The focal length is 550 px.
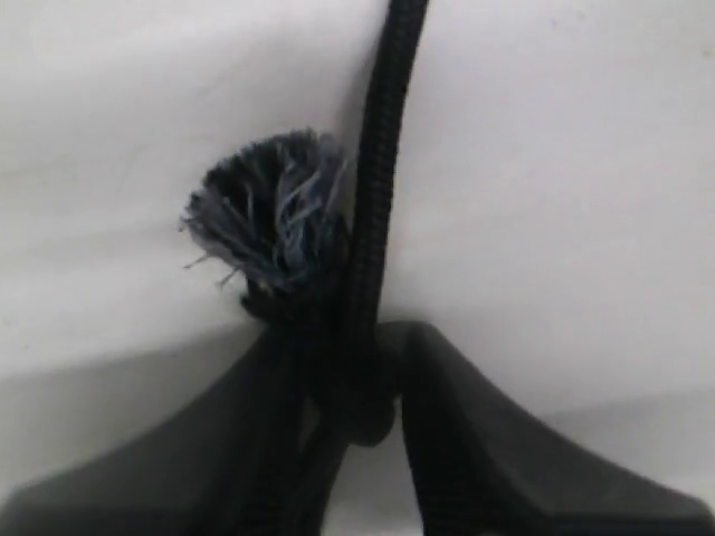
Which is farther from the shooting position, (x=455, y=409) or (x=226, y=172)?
(x=226, y=172)

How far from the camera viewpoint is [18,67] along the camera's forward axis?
10.8 centimetres

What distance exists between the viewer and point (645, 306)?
12.5cm

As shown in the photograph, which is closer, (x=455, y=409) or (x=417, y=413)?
(x=455, y=409)

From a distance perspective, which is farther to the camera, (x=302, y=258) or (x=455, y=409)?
(x=302, y=258)

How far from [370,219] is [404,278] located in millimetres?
19

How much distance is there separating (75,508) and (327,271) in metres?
0.06

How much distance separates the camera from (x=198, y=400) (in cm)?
8.3

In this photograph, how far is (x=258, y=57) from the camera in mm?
108

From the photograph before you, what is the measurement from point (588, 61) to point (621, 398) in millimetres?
75

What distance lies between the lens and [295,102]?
0.361 ft

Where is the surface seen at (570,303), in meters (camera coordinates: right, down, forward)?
(0.048, 0.014, 0.124)

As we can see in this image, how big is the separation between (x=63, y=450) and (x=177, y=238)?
5.8 cm

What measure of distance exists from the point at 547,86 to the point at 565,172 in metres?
0.02

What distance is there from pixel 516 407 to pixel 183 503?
0.162ft

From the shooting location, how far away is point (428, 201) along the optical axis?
0.12 m

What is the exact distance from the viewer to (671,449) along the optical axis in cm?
13.1

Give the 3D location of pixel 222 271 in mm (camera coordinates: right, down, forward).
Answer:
(-28, 6, 118)

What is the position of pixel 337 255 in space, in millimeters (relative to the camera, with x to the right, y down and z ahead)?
(-3, 2, 109)

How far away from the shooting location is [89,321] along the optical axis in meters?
0.12

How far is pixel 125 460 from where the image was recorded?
0.212ft
